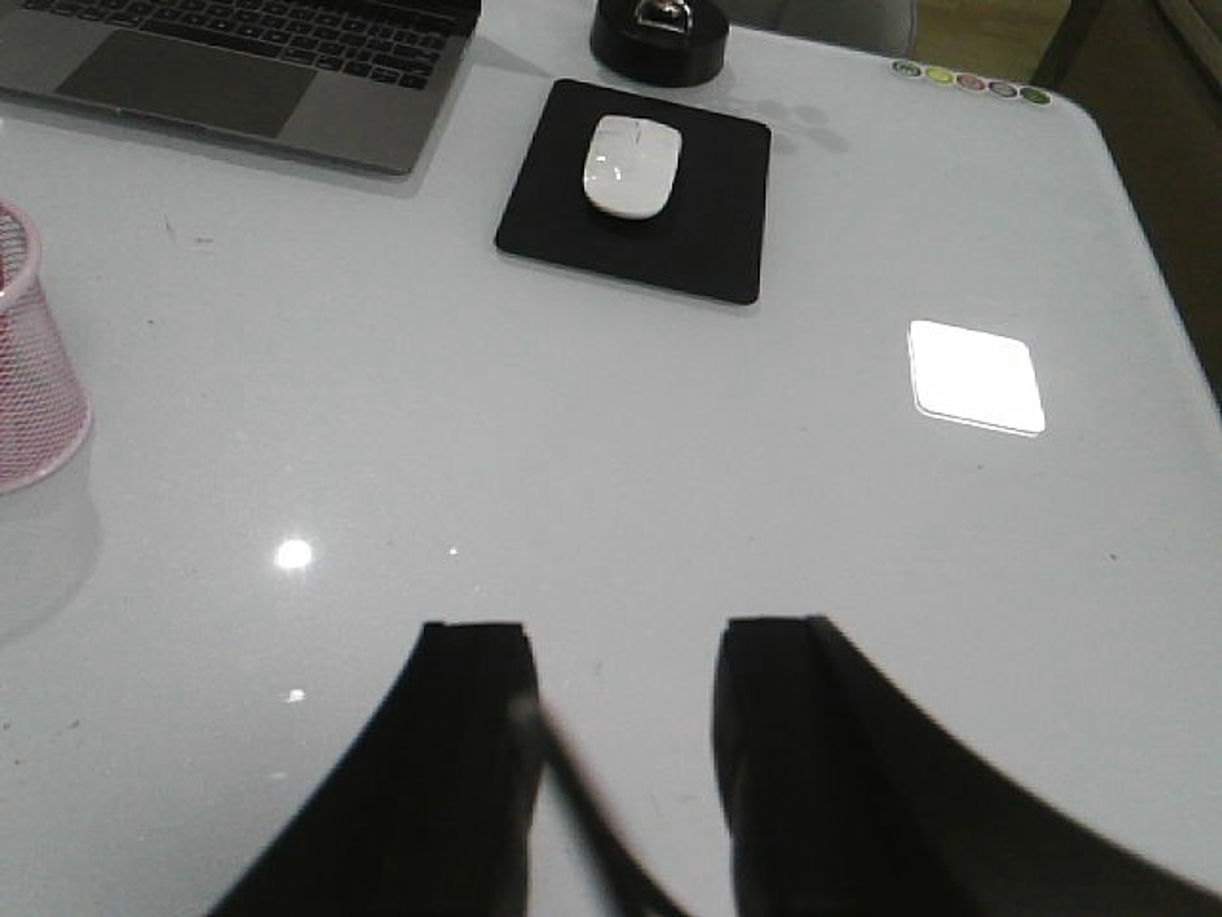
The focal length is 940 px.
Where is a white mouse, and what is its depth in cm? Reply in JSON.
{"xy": [634, 151], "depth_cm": 61.7}
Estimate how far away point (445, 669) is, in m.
0.099
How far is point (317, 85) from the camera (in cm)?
63.0
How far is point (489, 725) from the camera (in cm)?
8.9
